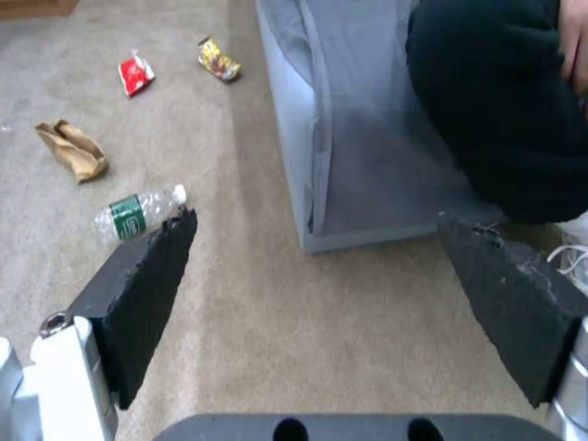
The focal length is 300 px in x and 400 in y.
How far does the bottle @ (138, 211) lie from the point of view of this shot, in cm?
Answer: It's about 61.4 centimetres away.
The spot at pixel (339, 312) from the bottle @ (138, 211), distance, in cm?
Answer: Estimated: 43.5 centimetres.
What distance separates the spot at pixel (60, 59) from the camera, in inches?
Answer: Roughly 42.8 inches.
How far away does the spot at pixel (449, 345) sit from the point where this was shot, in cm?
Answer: Somewhere near 51.8 centimetres.
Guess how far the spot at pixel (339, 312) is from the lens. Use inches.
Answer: Looks like 21.8 inches.
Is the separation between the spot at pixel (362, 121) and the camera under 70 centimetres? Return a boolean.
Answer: True
